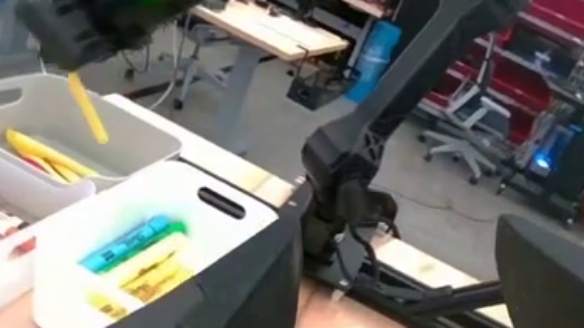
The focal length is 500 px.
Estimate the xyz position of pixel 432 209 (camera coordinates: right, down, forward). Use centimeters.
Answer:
(84.7, 27.3, 292.2)

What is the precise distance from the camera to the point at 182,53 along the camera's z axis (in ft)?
10.336

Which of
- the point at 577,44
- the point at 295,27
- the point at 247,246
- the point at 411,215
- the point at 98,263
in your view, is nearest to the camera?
the point at 247,246

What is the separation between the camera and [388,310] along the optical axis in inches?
22.35

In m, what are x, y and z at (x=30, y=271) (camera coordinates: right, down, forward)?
(-0.203, 0.084, 0.424)

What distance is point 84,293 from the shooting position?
38.2 cm

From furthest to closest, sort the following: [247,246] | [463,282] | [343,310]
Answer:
1. [463,282]
2. [343,310]
3. [247,246]

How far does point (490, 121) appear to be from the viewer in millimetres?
3721

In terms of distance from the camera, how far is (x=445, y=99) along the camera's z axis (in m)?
3.866

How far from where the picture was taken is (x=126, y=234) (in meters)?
0.517

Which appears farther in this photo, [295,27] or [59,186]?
[295,27]

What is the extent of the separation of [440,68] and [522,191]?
3.546 metres

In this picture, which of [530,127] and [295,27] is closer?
[295,27]

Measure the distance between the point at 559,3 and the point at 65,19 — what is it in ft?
13.383

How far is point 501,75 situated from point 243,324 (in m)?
4.108

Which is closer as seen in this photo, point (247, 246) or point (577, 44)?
point (247, 246)

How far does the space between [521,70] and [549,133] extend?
0.541m

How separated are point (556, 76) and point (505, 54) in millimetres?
420

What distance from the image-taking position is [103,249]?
48.3 centimetres

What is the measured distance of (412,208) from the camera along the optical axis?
284.5 cm

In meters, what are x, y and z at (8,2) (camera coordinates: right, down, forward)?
(-1.362, -0.790, 2.606)

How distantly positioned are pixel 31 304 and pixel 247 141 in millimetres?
2379

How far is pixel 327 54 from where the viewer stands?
2131 mm
